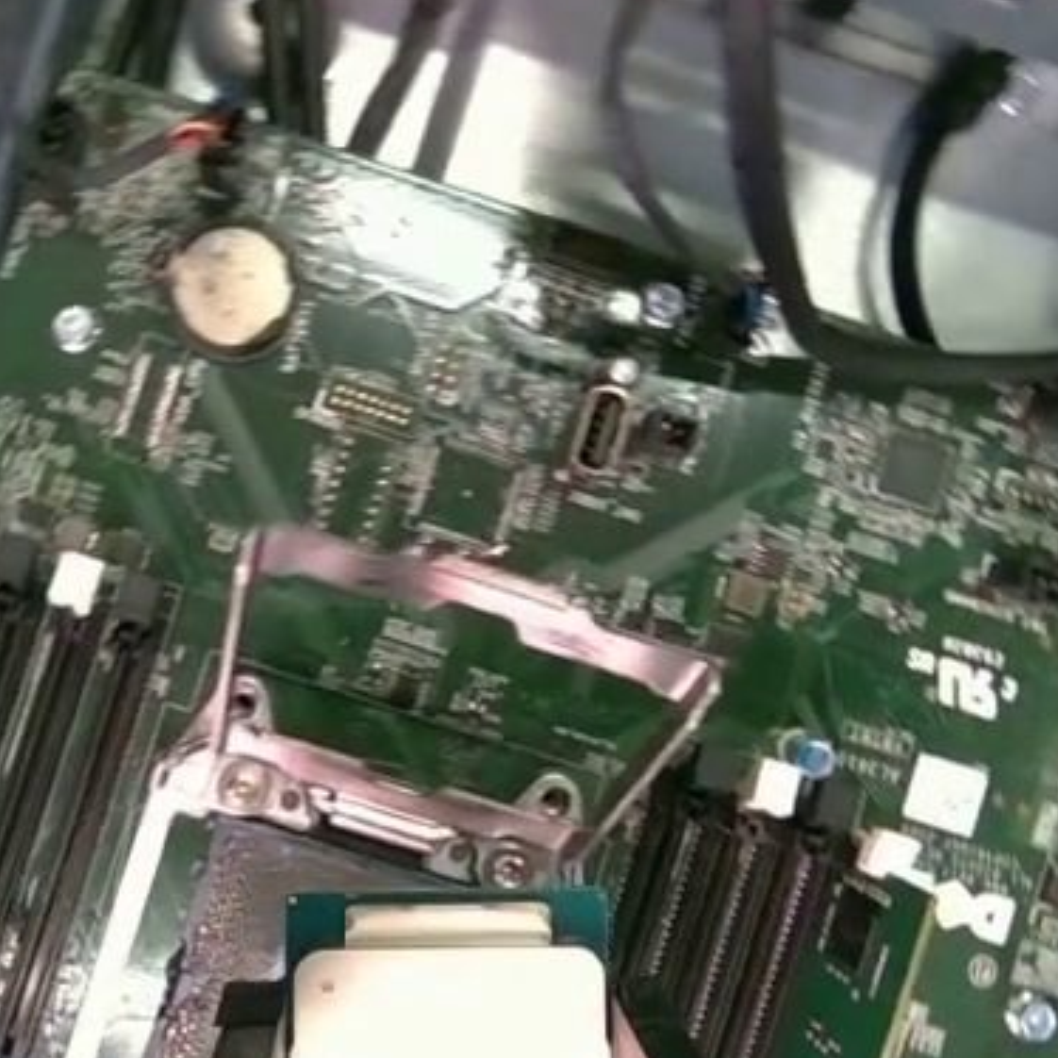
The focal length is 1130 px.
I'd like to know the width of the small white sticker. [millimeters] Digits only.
14
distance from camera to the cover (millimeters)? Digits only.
193
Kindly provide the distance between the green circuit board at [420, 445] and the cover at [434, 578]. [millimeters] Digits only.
23
